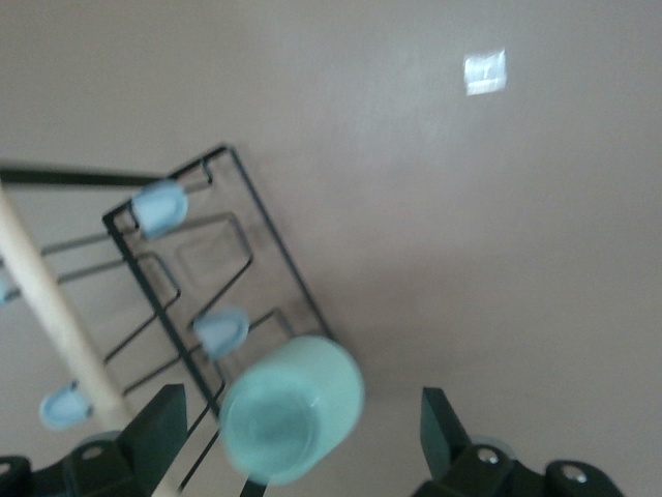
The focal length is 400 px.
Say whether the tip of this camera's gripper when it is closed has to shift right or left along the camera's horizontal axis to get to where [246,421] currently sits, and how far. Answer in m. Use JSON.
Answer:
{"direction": "left", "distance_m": 0.035}

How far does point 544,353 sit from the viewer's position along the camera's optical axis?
33.0 cm

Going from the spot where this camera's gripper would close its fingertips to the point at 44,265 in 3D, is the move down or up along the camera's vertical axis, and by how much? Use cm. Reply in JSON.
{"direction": "up", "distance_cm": 5.3}

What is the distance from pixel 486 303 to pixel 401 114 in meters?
0.17

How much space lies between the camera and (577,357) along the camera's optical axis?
1.074 ft

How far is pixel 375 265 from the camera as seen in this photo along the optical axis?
1.097 ft

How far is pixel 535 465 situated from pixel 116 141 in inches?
18.06

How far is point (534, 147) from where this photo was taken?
30.7 centimetres

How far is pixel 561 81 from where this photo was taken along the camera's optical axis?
0.977 ft

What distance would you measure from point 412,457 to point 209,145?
32.5 centimetres

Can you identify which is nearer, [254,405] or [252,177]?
[254,405]

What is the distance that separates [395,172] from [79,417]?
0.866ft

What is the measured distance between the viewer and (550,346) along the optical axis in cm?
32.8

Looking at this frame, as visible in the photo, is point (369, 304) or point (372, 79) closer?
point (372, 79)

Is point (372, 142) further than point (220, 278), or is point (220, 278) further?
point (220, 278)

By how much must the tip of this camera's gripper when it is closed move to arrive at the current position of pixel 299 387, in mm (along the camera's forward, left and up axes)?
(48, 7, -13)

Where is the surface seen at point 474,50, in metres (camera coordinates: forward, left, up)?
(0.301, -0.107, 0.151)

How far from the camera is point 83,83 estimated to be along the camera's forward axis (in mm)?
338

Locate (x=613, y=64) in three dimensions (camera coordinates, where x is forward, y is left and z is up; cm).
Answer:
(29.2, -20.6, 13.7)

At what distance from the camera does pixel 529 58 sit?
298mm

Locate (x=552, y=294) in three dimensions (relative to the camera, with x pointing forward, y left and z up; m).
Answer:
(0.322, -0.177, -0.036)

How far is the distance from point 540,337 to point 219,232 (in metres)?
0.28

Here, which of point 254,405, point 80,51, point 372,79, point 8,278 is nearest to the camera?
point 8,278

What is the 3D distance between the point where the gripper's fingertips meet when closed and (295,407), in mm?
52

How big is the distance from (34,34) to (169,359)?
0.992 ft

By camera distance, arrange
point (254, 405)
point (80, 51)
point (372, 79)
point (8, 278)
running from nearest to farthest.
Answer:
point (8, 278), point (254, 405), point (372, 79), point (80, 51)

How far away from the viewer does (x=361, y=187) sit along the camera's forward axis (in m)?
0.33
